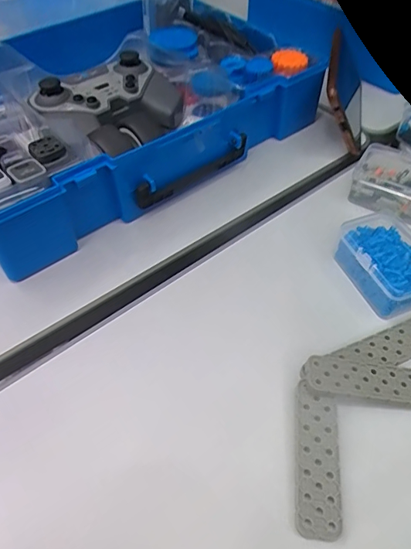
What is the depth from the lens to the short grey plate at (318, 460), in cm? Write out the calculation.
Edge pixels: (318, 395), (318, 540)
Real size across the line of sight: about 8.4 cm
Size in pixels = 540 - 395 = 145 px
Focal length: about 440 px
Distance from the camera = focal length * real size / size in pixels = 440 * 8.4 / 145 = 25.5 cm
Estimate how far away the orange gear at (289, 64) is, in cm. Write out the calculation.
Edge pixels: (271, 61), (308, 61)
Real size across the line of sight: about 3.8 cm
Size in pixels = 308 - 271 = 37 px
Distance from the camera = focal length * real size / size in pixels = 440 * 3.8 / 37 = 45.2 cm
